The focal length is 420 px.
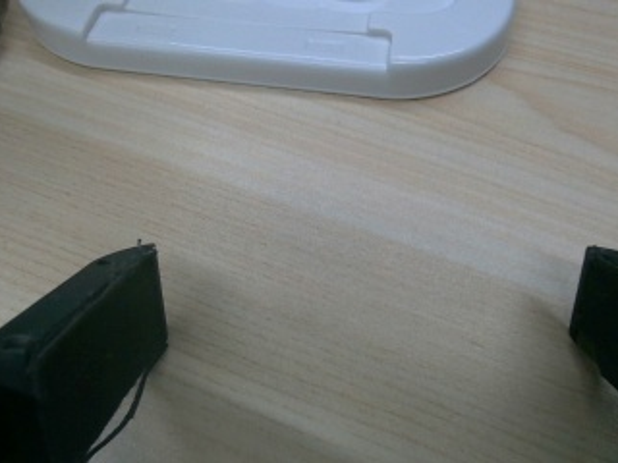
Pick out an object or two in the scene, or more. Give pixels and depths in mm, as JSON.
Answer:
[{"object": "lid", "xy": [308, 37], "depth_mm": 129}]

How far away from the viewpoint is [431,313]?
98 millimetres

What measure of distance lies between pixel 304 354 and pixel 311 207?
0.127 feet

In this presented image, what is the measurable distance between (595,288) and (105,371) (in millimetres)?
84

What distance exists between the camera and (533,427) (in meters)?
0.086

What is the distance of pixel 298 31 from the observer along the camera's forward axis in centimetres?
13.0

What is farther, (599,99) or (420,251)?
(599,99)

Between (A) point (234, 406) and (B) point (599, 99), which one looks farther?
(B) point (599, 99)

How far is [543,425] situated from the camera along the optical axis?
86mm

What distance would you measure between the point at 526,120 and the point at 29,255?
0.471 ft

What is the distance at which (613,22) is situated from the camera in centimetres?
14.1

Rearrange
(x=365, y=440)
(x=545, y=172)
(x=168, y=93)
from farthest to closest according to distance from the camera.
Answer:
(x=168, y=93), (x=545, y=172), (x=365, y=440)

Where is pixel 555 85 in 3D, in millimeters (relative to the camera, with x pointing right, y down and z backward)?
(78, -46, -129)

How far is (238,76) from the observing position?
0.434 feet

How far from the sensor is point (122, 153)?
0.125 meters

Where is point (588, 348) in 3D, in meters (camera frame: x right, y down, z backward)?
(0.061, 0.025, -0.088)

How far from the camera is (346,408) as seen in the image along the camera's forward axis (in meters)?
0.090

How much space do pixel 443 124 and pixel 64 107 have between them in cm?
11.7
